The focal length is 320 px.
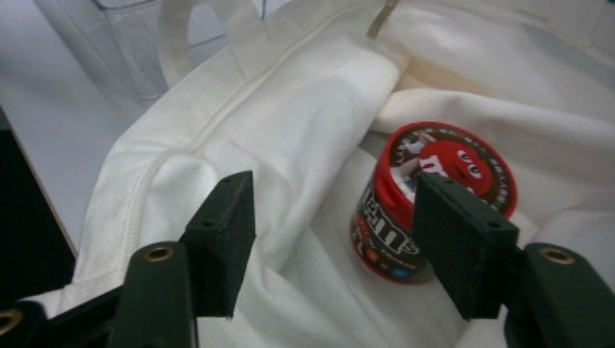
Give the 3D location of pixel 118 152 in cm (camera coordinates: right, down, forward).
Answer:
(-9.9, -1.1, 16.4)

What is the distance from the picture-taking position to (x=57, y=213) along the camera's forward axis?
0.642ft

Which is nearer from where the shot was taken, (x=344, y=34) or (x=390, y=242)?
(x=390, y=242)

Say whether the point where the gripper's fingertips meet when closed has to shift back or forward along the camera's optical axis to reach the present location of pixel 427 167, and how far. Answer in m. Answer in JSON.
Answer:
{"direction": "forward", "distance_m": 0.032}

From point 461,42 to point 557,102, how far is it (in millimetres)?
68

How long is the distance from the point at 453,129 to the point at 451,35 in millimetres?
86

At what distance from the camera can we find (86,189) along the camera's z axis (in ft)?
0.669

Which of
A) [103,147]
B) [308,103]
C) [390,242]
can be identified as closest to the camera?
[390,242]

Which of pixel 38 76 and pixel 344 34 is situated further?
pixel 38 76

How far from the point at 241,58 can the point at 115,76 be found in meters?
0.139

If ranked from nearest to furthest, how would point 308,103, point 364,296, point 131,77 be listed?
1. point 364,296
2. point 308,103
3. point 131,77

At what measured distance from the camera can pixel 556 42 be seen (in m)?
0.184

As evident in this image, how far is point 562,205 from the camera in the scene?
0.668 ft

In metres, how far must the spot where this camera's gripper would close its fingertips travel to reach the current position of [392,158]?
0.049

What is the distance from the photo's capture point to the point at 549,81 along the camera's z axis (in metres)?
0.187

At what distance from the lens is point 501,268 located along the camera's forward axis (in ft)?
0.219

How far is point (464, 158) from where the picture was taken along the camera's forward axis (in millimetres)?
149

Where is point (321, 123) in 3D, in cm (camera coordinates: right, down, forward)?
(0.9, -3.0, 19.3)

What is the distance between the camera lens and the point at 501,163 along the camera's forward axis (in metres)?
0.154

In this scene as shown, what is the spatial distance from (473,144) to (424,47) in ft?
0.316

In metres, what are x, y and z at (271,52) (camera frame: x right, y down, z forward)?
(-0.023, -0.082, 0.213)

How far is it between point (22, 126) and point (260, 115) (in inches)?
7.01

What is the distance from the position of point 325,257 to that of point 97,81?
235 mm

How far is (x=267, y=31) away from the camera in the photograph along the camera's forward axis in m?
0.205

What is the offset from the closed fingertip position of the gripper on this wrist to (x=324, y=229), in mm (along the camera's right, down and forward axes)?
(2, 29, 89)

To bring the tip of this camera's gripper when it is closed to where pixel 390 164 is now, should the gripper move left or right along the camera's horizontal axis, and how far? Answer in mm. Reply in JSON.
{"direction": "right", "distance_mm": 30}

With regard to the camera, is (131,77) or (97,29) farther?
(97,29)
